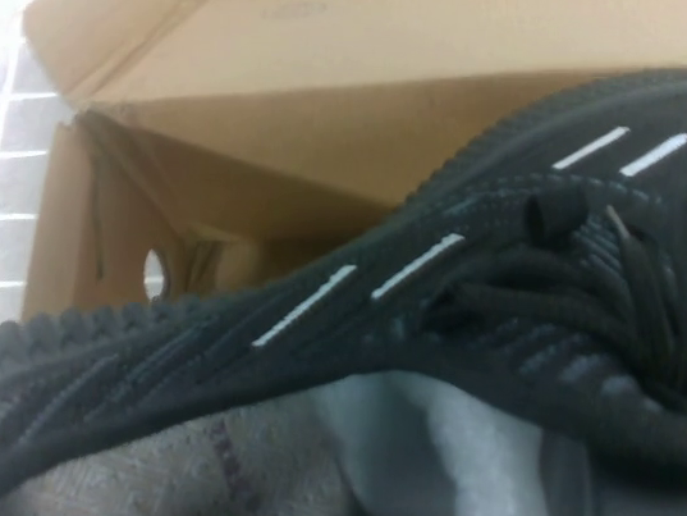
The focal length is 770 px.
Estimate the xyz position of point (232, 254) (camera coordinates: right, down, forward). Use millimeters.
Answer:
(-59, -2, 405)

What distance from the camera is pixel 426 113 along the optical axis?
0.302 meters

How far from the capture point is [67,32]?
1.055 ft

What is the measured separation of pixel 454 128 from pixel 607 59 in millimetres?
60

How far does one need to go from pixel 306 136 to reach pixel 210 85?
44 millimetres

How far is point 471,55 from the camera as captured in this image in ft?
0.973

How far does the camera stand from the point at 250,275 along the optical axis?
1.306 feet

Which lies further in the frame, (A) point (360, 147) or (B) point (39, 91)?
(B) point (39, 91)

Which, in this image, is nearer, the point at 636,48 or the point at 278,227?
the point at 636,48

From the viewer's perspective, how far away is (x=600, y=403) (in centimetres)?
10.1

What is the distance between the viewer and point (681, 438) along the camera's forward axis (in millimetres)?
94

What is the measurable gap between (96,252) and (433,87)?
0.495ft

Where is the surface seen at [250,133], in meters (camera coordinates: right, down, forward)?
(-0.039, -0.052, 0.323)

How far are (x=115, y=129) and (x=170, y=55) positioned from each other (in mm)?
44

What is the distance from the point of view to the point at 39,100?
46.7 cm

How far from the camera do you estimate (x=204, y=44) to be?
0.348 meters

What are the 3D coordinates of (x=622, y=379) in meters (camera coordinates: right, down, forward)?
(0.039, 0.017, 0.108)

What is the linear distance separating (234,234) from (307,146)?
0.099 m

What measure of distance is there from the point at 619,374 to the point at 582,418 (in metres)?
0.015

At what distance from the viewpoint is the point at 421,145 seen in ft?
1.043
